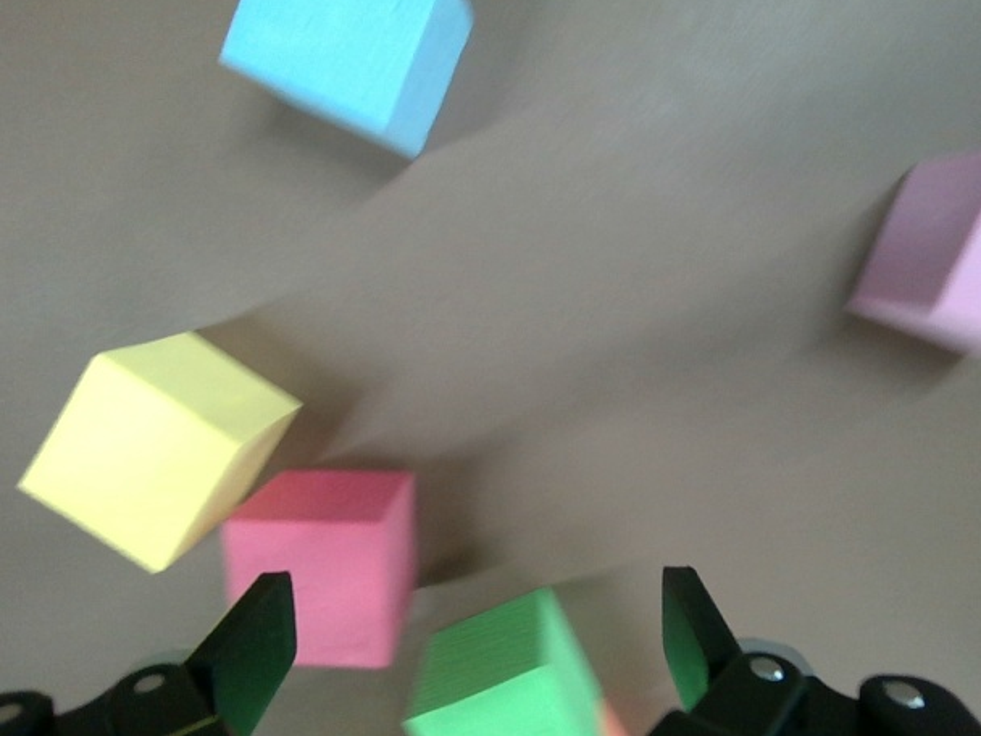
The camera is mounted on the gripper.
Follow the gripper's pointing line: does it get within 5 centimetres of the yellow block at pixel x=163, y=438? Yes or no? No.
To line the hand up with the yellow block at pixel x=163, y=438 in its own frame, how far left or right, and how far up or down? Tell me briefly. Go 11.6 centimetres left and 2.2 centimetres up.
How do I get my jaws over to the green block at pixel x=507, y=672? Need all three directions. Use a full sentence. In the end effector's own frame, reaching the green block at pixel x=507, y=672 takes a move of 0.7 centimetres right, 7.1 centimetres down and 6.7 centimetres forward.
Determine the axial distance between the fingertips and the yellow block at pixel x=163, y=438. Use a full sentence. For the fingertips to be even with the yellow block at pixel x=163, y=438, the arm must advance 6.3 centimetres.
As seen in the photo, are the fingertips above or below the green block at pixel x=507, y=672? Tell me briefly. The fingertips appear above the green block at pixel x=507, y=672 in the photo.
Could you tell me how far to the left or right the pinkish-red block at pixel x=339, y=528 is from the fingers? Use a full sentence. The off-center distance of the pinkish-red block at pixel x=339, y=528 from the gripper centerline is 5.4 centimetres left.
